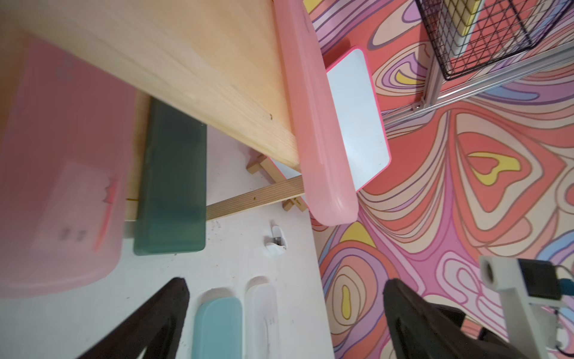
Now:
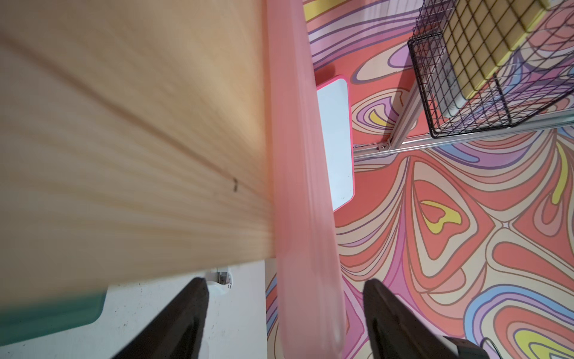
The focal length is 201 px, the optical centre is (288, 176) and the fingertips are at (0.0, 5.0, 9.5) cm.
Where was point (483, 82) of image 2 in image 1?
[471, 17]
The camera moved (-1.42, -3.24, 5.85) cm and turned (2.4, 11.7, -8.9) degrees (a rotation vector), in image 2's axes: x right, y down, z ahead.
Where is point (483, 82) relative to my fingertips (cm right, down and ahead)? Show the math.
In image 1: (471, 17)
Lens distortion: small
Corrected for the turn = (471, 17) rotated by (-2.4, -11.7, 8.9) degrees = (420, 74)
Disparity in x = 420 - 483 = -63 px
Pixels from centre = 420 - 288 = 132 px
Depth = (focal length * move right - pixels from centre * move ahead) / disparity = (201 * (-1.42) - 132 * 5.85) / (-63) = (-285.42 - 772.2) / (-63) = -1057.62 / (-63) = 16.8 cm
Right of the camera ~ 16.4 cm
Down from the camera ~ -7.4 cm
Offset = (right, down, depth) - fingertips = (16.4, -7.4, 16.8) - (0.0, 5.0, 9.5) = (16.4, -12.4, 7.3) cm
Is that point where the fingertips would close? no
